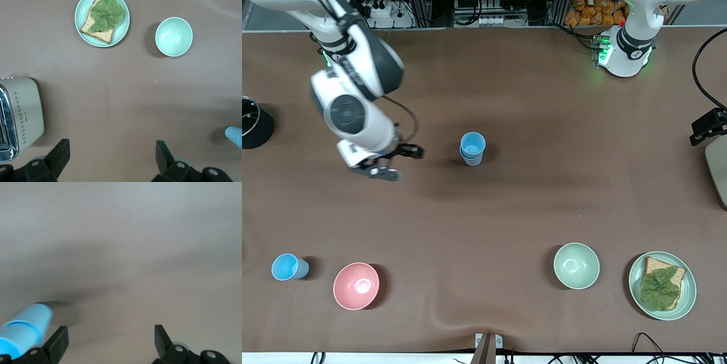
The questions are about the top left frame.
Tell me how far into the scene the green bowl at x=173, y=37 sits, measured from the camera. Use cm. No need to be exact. approximately 56 centimeters
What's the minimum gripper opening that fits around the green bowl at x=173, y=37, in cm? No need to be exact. approximately 13 centimeters
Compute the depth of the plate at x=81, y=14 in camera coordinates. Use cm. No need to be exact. approximately 53 centimeters
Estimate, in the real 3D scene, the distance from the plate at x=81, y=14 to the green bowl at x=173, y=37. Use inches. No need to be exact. approximately 14 inches
